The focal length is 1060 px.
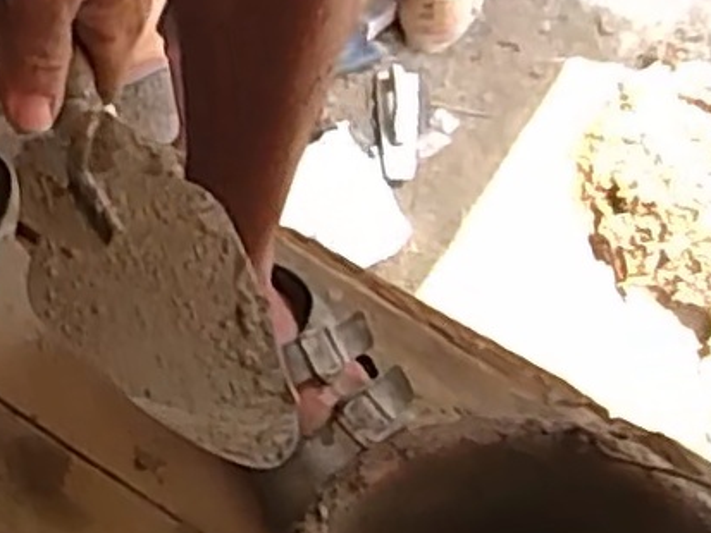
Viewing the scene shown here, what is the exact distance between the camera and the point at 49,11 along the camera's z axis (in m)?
0.35

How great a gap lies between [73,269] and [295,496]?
0.917ft

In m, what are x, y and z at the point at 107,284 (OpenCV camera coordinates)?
(-0.099, 0.007, 0.418)

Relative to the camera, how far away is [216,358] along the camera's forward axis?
0.42 metres

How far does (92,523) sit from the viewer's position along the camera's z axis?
2.126ft

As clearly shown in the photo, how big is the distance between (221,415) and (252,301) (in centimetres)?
5.1

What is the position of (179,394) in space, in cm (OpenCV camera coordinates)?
(-6.9, 5.0, 41.0)

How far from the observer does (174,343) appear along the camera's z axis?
41.9 centimetres

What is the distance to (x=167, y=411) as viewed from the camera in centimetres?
40.6

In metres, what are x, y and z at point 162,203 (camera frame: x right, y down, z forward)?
(-0.081, -0.026, 0.442)

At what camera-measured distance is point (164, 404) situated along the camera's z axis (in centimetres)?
40.6

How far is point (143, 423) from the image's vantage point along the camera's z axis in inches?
27.18

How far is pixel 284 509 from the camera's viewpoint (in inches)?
25.40

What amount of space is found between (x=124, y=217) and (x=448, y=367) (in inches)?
14.39

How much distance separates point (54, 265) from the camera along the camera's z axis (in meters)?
0.41
